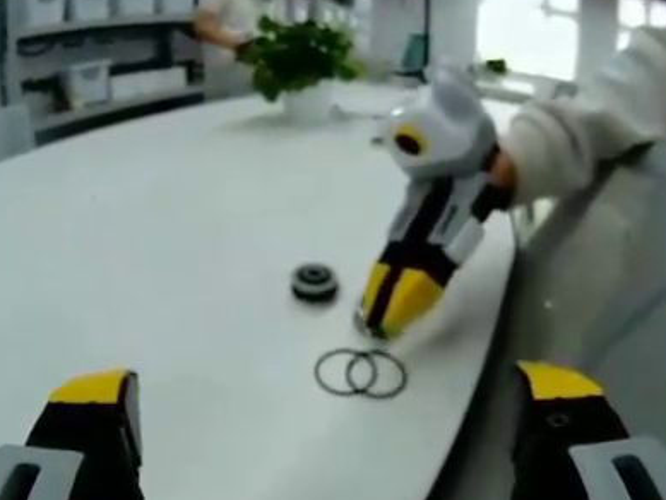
What is the depth value of pixel (192, 283)?
Options: 33.4 centimeters | 17.4 centimeters
Answer: 33.4 centimeters
Estimate the true distance between pixel (545, 50) and pixel (17, 117).
Options: 778.2 centimeters | 365.1 centimeters | 533.0 centimeters
Answer: 533.0 centimeters
For pixel (132, 165) and pixel (209, 351), how much farther from the camera is the first?
Options: 16.0 centimeters | 24.6 centimeters | 38.1 centimeters
Answer: 38.1 centimeters
Which object lies further away from the lens, pixel (545, 50) or pixel (17, 117)?
Options: pixel (545, 50) | pixel (17, 117)
Answer: pixel (545, 50)
